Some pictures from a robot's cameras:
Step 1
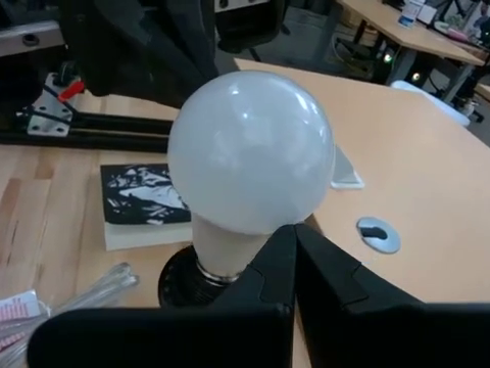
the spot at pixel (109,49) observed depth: 6 inches
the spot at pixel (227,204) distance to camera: 5 inches
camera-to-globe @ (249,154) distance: 4 inches
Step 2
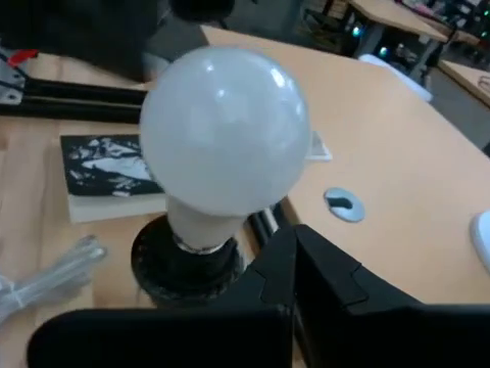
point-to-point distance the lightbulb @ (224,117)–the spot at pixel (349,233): 17 inches
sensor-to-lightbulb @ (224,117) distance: 4 inches
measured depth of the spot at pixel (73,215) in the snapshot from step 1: 17 inches
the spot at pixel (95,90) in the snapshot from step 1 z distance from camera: 7 inches
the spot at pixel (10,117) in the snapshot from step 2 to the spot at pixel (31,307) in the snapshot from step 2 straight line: 11 inches
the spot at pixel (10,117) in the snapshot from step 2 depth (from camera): 19 inches
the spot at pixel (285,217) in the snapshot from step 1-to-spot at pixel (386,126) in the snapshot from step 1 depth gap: 30 inches
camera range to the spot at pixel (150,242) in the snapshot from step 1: 16 inches
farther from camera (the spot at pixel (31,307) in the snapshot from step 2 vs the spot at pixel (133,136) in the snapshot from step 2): the spot at pixel (133,136) in the snapshot from step 2
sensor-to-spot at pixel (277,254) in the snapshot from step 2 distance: 3 inches
